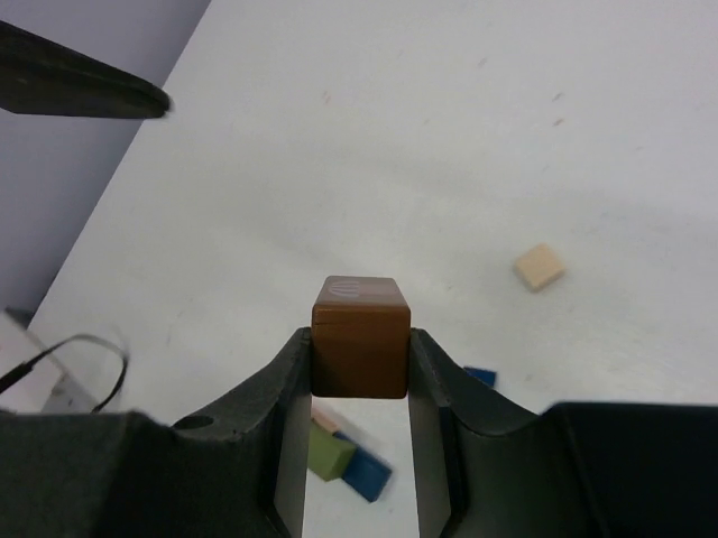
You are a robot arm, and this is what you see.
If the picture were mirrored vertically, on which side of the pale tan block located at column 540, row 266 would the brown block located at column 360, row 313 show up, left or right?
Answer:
Left.
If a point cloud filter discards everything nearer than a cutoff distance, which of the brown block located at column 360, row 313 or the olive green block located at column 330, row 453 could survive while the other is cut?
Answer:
The olive green block.
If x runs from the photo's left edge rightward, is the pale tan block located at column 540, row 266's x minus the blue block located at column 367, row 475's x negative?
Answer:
No.
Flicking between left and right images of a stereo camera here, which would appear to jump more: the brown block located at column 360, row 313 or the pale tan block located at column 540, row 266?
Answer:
The brown block.
